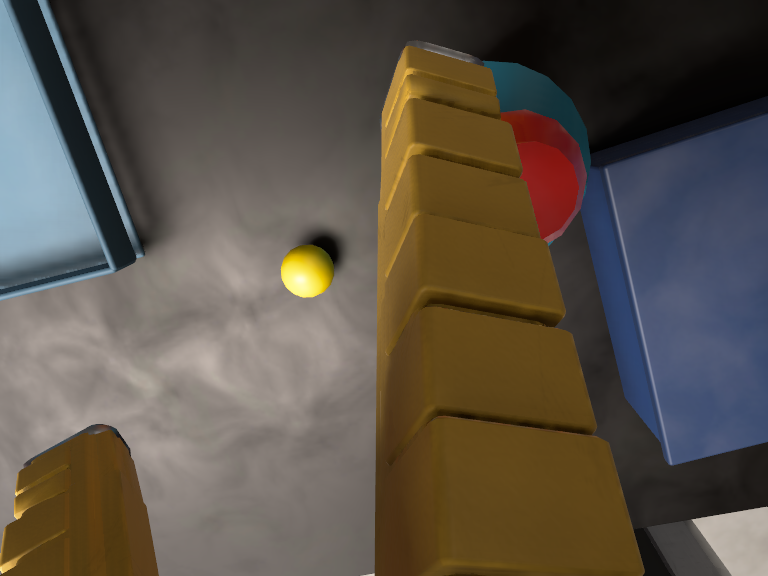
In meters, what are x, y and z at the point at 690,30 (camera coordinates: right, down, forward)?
(0.165, -0.139, 0.292)

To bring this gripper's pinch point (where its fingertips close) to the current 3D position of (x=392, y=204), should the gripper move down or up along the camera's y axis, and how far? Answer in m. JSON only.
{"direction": "up", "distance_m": 0.033}

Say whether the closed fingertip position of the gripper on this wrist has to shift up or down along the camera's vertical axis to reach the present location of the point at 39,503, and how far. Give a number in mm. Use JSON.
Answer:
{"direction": "down", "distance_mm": 24}

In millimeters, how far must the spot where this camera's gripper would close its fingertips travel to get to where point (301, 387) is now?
233

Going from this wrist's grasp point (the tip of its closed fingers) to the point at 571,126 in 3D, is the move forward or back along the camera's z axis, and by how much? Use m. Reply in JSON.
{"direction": "forward", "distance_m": 0.032}

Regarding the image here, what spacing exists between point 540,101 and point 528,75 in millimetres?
10

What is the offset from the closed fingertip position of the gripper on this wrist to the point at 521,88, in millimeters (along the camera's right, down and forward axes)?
(52, -83, 27)

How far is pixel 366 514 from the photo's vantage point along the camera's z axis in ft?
1.28

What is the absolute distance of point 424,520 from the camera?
0.139 feet

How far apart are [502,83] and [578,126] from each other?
0.03 meters

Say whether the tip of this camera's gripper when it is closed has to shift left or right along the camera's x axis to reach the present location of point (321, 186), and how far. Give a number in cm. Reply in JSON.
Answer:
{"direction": "left", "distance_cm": 2.8}

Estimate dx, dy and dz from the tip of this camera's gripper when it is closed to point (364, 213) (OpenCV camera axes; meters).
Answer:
(-0.002, -0.066, 0.189)

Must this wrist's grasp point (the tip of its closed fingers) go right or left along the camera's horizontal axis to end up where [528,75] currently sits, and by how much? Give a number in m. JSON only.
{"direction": "right", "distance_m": 0.055}

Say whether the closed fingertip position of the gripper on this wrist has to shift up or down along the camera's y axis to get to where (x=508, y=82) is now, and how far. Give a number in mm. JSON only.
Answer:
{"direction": "up", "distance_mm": 85}

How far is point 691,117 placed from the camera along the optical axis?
30.4 cm

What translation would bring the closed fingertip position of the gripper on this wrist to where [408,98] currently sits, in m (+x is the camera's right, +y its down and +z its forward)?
(0.014, -0.051, -0.056)

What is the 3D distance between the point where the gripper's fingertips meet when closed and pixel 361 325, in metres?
0.21

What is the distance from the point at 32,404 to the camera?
14.79 inches

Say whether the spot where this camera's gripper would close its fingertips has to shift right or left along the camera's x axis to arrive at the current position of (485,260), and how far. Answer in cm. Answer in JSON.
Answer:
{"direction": "right", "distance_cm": 2.1}
